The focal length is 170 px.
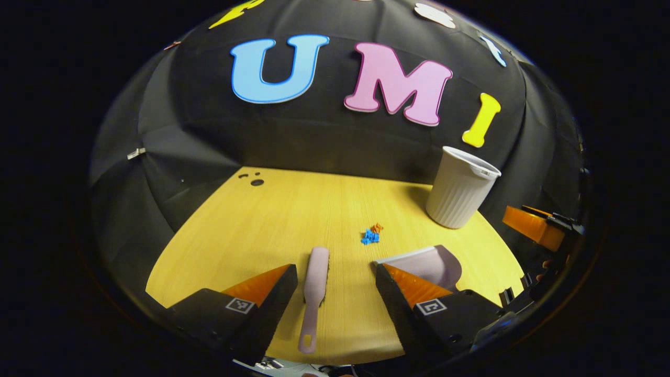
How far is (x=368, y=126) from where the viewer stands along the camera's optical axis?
523 mm

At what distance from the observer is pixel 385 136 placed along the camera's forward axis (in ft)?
1.804

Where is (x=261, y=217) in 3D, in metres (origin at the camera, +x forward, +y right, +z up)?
(0.431, -0.203, -0.081)

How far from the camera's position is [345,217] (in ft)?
1.551

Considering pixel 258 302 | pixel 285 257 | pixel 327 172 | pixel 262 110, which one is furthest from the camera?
pixel 327 172

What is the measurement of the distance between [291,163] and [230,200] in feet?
0.938

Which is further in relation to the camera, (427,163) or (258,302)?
(427,163)

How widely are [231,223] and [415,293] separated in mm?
456

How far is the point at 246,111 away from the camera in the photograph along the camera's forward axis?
18.49 inches

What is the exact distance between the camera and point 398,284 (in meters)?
0.111

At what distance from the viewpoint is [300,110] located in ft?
1.594

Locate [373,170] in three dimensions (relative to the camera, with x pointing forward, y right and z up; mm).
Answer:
(654, 156, 95)

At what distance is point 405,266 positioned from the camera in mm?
323

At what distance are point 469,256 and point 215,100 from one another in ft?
3.427

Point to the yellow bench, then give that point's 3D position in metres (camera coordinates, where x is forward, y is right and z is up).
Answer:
(293, 209), at (0.475, -0.121, -0.059)

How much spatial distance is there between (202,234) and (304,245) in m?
0.288

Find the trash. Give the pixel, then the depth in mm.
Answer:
(371, 235), 405 mm

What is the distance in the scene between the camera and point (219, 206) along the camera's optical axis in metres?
0.441

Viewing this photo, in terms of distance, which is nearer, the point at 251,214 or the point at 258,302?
the point at 258,302
